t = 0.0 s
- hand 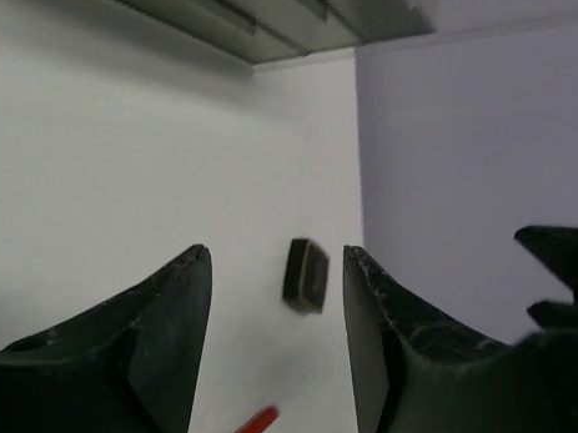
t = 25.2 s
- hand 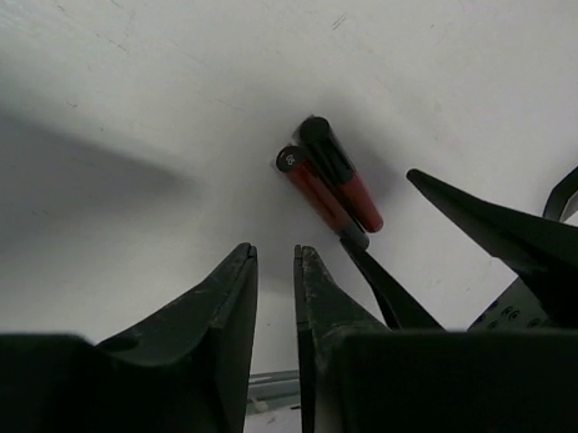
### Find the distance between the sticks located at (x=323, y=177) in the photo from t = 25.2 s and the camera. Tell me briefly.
It's about 22.7 cm away.

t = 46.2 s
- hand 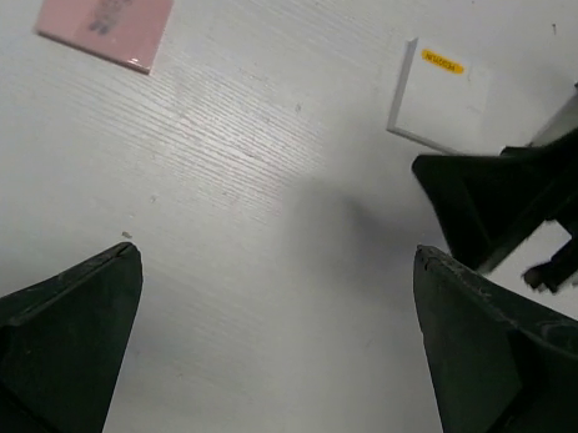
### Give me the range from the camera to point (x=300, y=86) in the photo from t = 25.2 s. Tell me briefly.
It's roughly 19.0 cm from the lens.

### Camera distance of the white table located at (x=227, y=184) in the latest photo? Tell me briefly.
Maybe 35.1 cm.

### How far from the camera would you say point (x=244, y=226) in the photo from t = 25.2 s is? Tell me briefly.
Its depth is about 22.6 cm.

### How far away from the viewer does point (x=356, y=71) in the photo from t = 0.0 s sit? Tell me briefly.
The camera is 73.7 cm from point (x=356, y=71) in the photo from t = 0.0 s.

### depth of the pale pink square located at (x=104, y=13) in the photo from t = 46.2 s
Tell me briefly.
Close to 31.8 cm.

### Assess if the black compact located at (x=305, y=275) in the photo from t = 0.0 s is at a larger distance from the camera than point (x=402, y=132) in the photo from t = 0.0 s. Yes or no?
no

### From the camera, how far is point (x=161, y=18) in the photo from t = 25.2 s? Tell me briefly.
Point (x=161, y=18) in the photo from t = 25.2 s sits about 14.0 cm away.

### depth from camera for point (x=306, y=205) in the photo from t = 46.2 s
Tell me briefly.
Close to 36.8 cm.

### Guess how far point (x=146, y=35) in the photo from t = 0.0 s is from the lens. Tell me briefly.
I'd estimate 31.0 cm.

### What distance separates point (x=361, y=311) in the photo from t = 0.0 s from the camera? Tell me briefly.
The camera is 10.5 cm from point (x=361, y=311) in the photo from t = 0.0 s.

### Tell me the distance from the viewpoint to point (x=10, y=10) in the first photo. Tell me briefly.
Looks like 22.8 cm.

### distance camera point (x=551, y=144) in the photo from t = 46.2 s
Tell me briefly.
It's about 20.5 cm away.

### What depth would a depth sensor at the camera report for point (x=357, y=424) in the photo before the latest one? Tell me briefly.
Estimated at 3.2 cm.

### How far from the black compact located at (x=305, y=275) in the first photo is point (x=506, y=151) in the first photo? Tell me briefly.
Best guess: 36.2 cm.

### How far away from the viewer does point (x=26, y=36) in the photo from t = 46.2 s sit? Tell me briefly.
About 31.0 cm.

